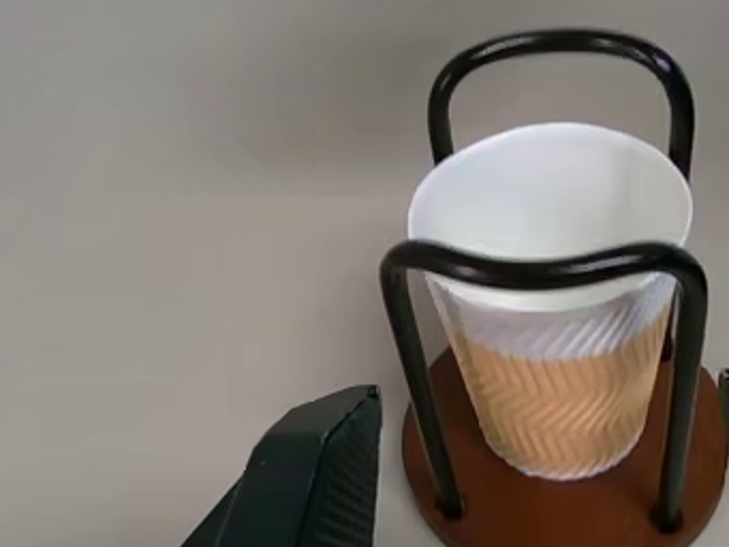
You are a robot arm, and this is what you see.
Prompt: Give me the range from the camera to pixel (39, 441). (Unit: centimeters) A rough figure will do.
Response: 31 cm.

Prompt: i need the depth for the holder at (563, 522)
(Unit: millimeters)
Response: 242 mm.

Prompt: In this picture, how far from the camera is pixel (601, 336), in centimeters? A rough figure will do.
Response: 19 cm.

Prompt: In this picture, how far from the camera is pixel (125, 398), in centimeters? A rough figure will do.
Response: 31 cm.

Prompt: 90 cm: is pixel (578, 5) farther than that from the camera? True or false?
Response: False.

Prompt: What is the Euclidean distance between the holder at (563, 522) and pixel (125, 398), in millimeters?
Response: 164 mm.

